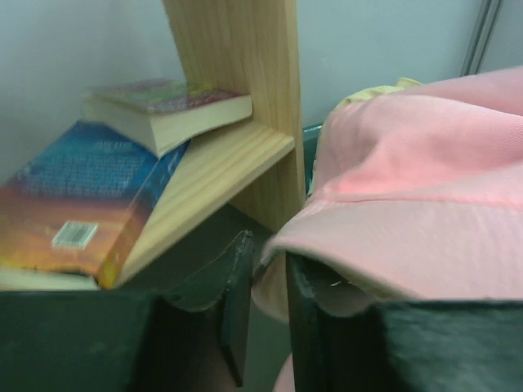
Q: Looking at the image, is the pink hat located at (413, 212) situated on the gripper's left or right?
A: In the photo, the pink hat located at (413, 212) is found to the right of the gripper.
